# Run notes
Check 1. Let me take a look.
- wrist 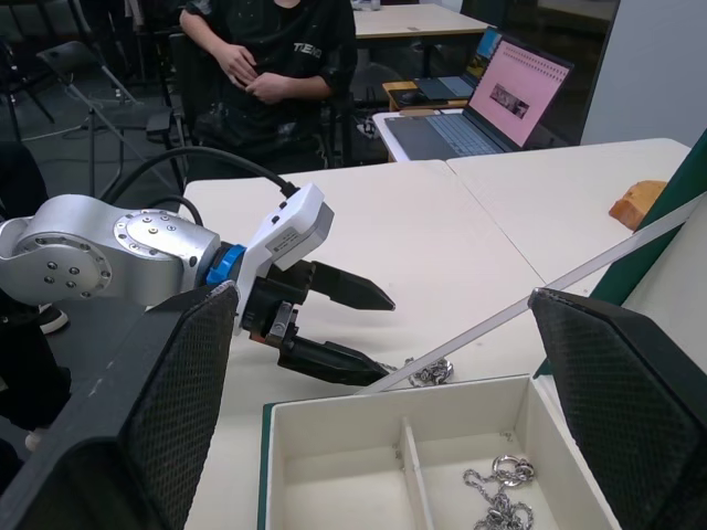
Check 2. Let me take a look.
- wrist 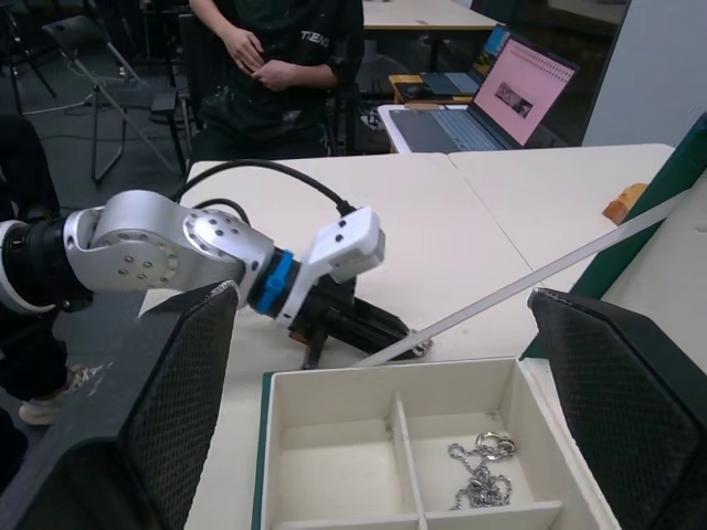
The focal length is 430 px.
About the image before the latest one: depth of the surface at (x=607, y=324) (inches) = 3
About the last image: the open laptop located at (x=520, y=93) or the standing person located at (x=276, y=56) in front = open laptop
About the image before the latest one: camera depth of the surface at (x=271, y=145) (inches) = 51
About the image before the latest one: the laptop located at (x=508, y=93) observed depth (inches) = 41
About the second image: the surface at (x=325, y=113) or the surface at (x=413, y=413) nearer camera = surface at (x=413, y=413)
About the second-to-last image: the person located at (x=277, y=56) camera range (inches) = 47
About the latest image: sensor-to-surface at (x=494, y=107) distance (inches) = 44
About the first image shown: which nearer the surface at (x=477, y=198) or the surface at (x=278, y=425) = surface at (x=278, y=425)
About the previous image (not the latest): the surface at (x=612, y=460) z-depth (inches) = 3
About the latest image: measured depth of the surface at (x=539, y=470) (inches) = 10
